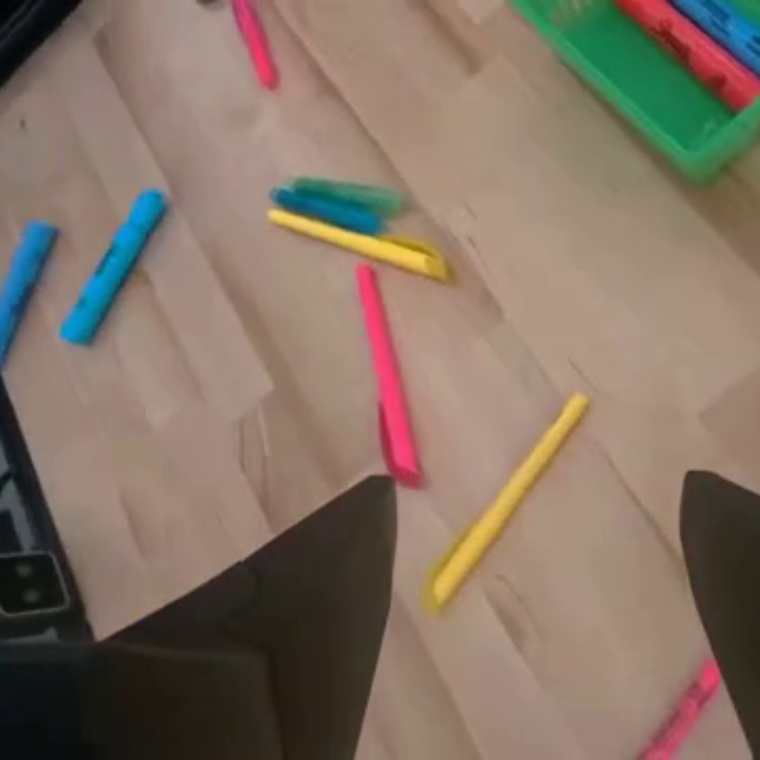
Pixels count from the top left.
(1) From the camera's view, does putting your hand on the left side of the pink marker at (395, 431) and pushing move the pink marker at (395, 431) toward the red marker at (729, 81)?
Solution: Yes.
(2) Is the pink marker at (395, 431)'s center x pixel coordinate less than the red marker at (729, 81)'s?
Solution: Yes.
